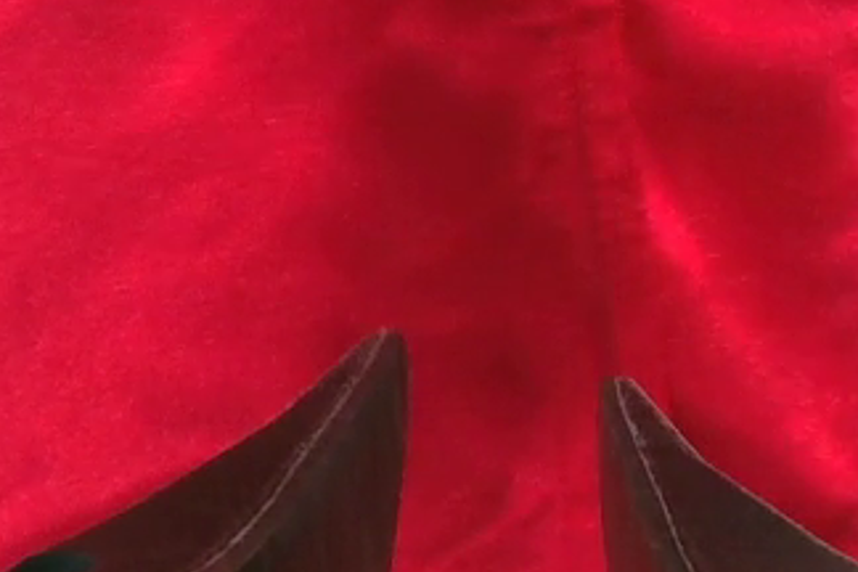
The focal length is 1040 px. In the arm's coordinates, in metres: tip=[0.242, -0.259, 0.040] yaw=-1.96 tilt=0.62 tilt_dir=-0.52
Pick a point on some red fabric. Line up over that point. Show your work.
Red fabric: at (191, 6)
Going straight down, the gripper lands at: (485, 352)
Error right in the picture: about -0.041 m
Error up in the picture: about 0.056 m
Picture right, in the arm's axes = (cos(yaw), sin(yaw)) = (cos(-1.96), sin(-1.96)) = (-0.379, -0.925)
Picture up, in the arm's axes = (-sin(yaw), cos(yaw)) = (0.925, -0.379)
Move = error right * picture right + error up * picture up = -0.041 * (-0.379, -0.925) + 0.056 * (0.925, -0.379) = (0.067, 0.017) m
Goal = tip + move = (0.242, -0.259) + (0.067, 0.017) = (0.309, -0.242) m
Length of the move = sqrt(0.067^2 + 0.017^2) = 0.069 m
Lined up before the move (within 0.02 m)? 0.069 >= 0.02, so no
